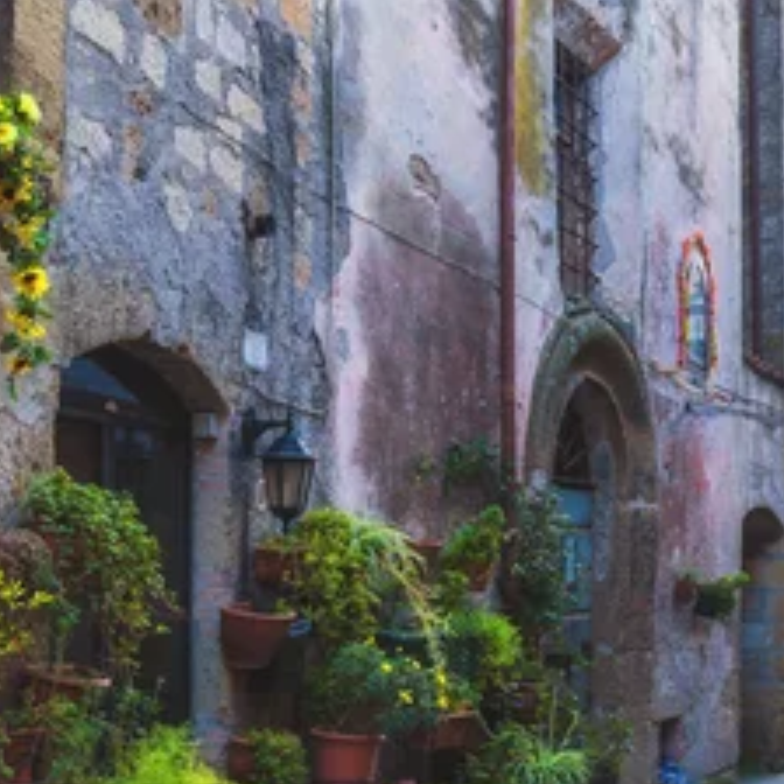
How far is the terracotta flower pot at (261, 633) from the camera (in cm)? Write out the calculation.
Edge pixels: (218, 633), (291, 633)
Real size ~ 29.0 cm
Size in the image = 291 - 218 = 73 px
Focal length ~ 1550 px
Distance from the camera = focal length * real size / size in the image = 1550 * 29.0 / 73 = 615.8 cm
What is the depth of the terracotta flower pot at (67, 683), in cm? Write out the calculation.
Edge pixels: (25, 681), (112, 684)
Real size ~ 27.0 cm
Size in the image = sqrt((112 - 25)**2 + (684 - 681)**2) = 87 px
Distance from the camera = focal length * real size / size in the image = 1550 * 27.0 / 87 = 481.0 cm
